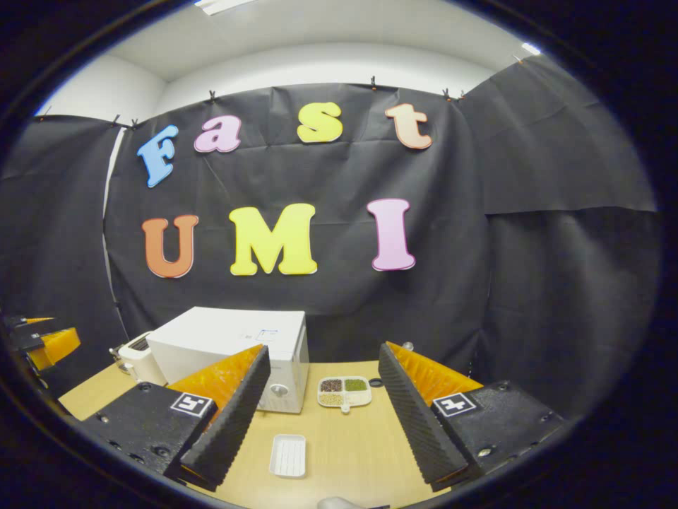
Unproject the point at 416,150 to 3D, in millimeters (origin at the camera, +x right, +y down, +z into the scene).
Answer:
(338, -499, 825)

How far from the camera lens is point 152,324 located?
2.537 ft

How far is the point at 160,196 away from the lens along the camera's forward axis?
742 mm

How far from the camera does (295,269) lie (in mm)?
839

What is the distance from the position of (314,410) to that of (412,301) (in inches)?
22.64

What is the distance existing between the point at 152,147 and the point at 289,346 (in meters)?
1.21

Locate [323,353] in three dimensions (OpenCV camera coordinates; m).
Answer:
(-0.056, 0.466, 0.859)

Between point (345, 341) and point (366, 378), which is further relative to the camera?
point (345, 341)

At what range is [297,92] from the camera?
0.79 metres

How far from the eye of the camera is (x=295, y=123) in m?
0.81

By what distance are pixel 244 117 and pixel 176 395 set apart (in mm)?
1125

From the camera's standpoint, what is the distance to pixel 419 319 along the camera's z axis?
33.13 inches

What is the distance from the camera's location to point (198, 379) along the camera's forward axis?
0.270 ft

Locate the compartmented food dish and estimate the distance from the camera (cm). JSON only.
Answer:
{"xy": [345, 393], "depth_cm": 54.4}

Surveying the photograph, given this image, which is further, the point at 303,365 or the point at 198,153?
the point at 198,153

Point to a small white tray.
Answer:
[288,454]

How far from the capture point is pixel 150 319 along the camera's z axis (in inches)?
30.33

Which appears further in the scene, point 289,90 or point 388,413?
point 289,90

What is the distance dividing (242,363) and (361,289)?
29.57 inches
